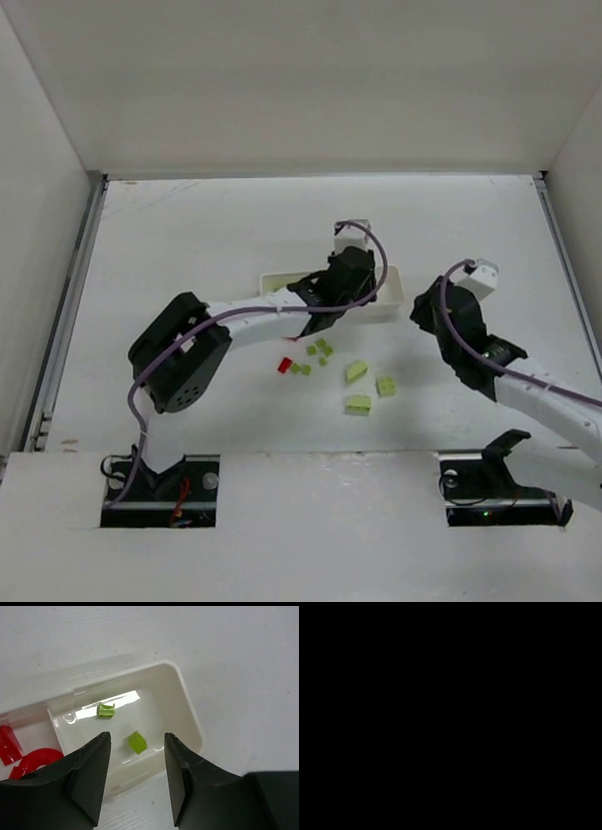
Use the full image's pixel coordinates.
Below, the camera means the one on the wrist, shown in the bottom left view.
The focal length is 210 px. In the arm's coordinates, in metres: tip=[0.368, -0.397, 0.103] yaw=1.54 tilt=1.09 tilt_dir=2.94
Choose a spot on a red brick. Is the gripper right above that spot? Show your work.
Red brick: pixel (3, 744)
Spot straight below the gripper: (117, 742)
Error right in the image ~ -0.103 m
Error up in the image ~ -0.003 m
Image right, in the arm's axes = (cos(yaw), sin(yaw)) = (cos(1.54), sin(1.54)) = (0.031, 1.000)
Image up, in the arm's axes = (-sin(yaw), cos(yaw)) = (-1.000, 0.031)
Move = error right * image right + error up * image up = -0.103 * (0.031, 1.000) + (-0.003) * (-1.000, 0.031) = (0.000, -0.103) m
New position = tip + move = (0.368, -0.397) + (0.000, -0.103) = (0.368, -0.500) m
Length of the move = sqrt(0.000**2 + (-0.103)**2) = 0.103 m
Lined up (within 0.02 m)? 0.103 >= 0.02, so no
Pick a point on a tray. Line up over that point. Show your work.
Tray: pixel (190, 708)
Spot straight below the gripper: (117, 742)
Error right in the image ~ 0.058 m
Error up in the image ~ 0.031 m
Image right, in the arm's axes = (cos(yaw), sin(yaw)) = (cos(1.54), sin(1.54)) = (0.031, 1.000)
Image up, in the arm's axes = (-sin(yaw), cos(yaw)) = (-1.000, 0.031)
Move = error right * image right + error up * image up = 0.058 * (0.031, 1.000) + 0.031 * (-1.000, 0.031) = (-0.029, 0.059) m
New position = tip + move = (0.368, -0.397) + (-0.029, 0.059) = (0.339, -0.338) m
Length of the move = sqrt((-0.029)**2 + 0.059**2) = 0.066 m
Lined up to begin with (within 0.02 m)? 0.066 >= 0.02, so no
